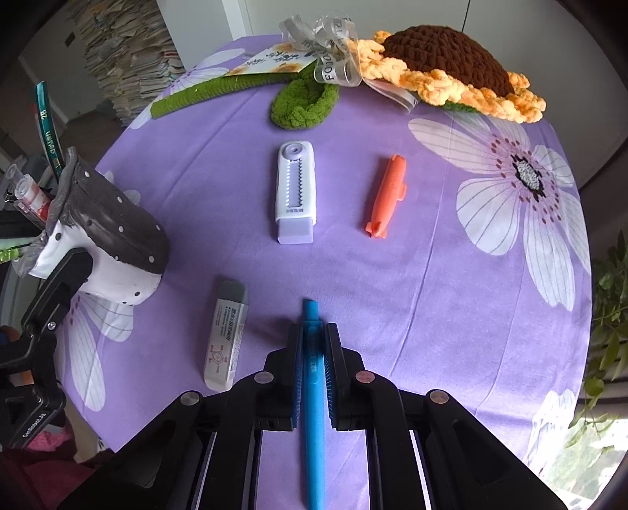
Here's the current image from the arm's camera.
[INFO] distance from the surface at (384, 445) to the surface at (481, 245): 14.6cm.
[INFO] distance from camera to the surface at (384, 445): 4.8cm.
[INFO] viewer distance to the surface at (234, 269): 14.1cm.
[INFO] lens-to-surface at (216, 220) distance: 15.3cm.
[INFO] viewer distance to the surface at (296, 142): 15.5cm.
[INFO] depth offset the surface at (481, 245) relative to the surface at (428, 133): -3.3cm.
